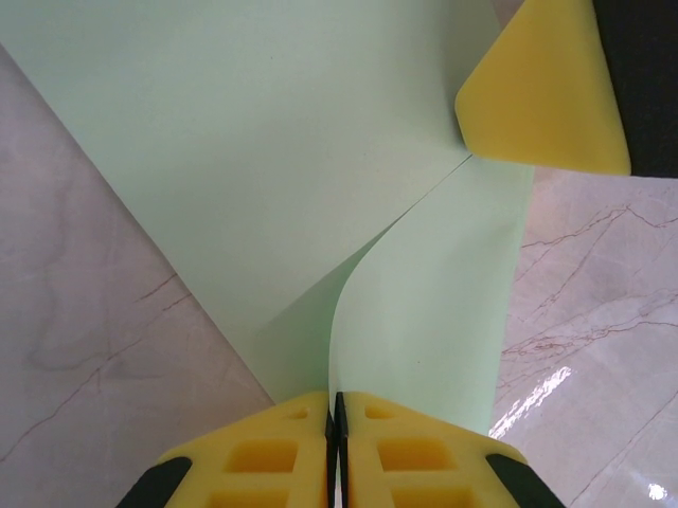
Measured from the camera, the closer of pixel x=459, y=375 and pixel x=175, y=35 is pixel x=175, y=35.
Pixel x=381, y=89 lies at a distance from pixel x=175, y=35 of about 1.7 inches.
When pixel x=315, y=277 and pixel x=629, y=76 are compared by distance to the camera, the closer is pixel x=629, y=76.
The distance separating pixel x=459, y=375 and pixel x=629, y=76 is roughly 2.9 inches.
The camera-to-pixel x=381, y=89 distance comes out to 3.6 inches.
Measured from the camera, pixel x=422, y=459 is 2.7 inches away.
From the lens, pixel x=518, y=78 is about 3.0 inches away.
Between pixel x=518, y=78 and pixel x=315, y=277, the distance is 2.2 inches.
